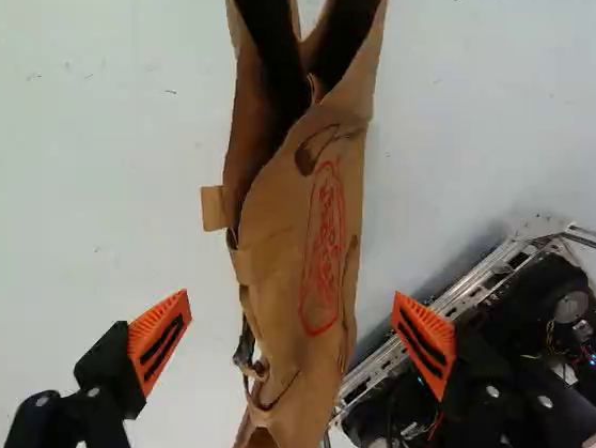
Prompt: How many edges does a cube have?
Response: A cube has 12 edges.

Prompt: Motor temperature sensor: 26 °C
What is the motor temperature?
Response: 26 °C

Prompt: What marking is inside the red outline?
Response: Red scribbled handwriting

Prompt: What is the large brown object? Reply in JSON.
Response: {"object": "bag"}

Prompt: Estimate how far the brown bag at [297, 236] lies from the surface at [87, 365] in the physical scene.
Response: ~5.1 inches

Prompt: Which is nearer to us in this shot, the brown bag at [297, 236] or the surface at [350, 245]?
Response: The brown bag at [297, 236]

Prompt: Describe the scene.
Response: A brown bag with red writing lies on a pale surface between two orange-tipped gripper fingers. At the lower right is a metal frame with dark wheels, wires and small lights.

